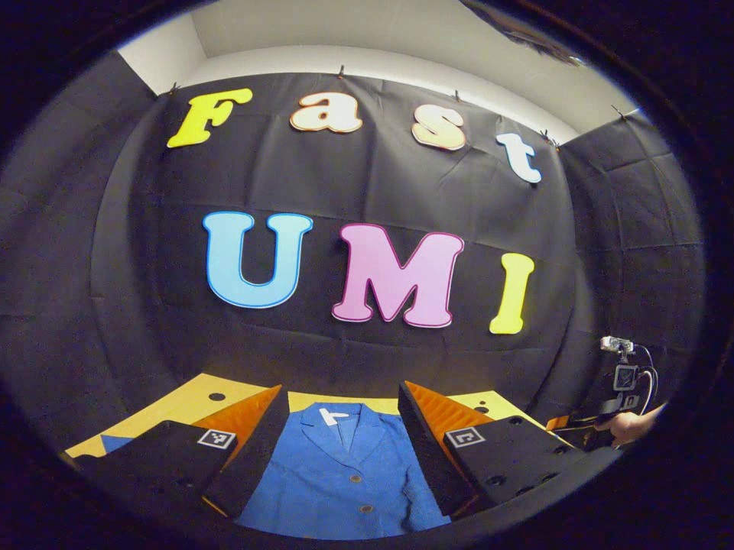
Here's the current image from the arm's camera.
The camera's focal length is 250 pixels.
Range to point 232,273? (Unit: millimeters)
578 mm
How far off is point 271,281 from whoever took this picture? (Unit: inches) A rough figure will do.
23 in
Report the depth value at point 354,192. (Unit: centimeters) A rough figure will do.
60 cm
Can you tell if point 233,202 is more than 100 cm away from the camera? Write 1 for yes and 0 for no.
0
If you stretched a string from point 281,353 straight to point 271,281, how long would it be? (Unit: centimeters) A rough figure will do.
24 cm
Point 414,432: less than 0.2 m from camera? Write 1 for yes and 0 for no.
1
